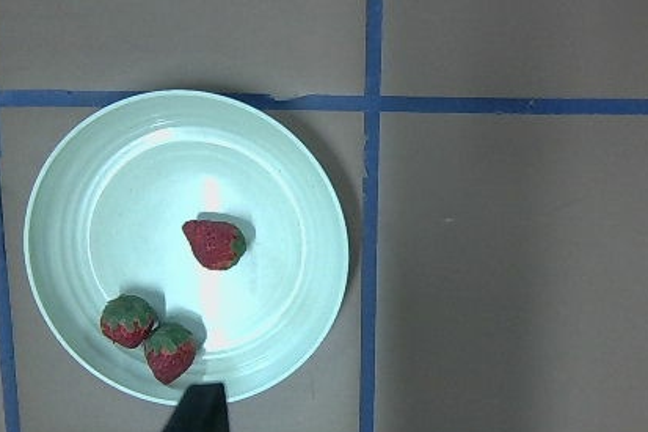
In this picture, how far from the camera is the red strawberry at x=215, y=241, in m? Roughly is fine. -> 0.44
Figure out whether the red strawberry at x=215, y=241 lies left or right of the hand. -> left
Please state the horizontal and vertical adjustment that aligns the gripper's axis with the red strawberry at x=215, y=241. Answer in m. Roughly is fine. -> left: 0.13 / down: 0.03
